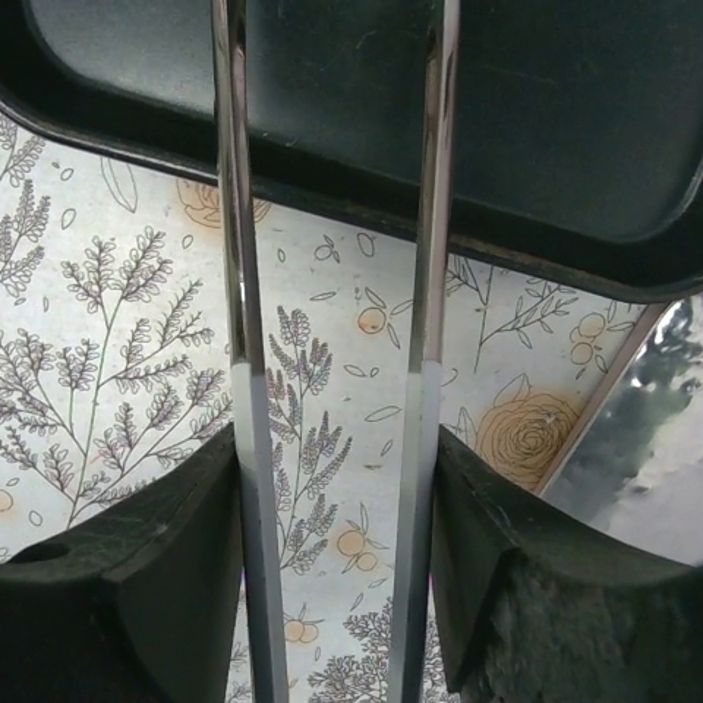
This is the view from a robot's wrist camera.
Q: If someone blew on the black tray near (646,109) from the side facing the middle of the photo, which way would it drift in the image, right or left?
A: right
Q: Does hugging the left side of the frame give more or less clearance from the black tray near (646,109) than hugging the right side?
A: more
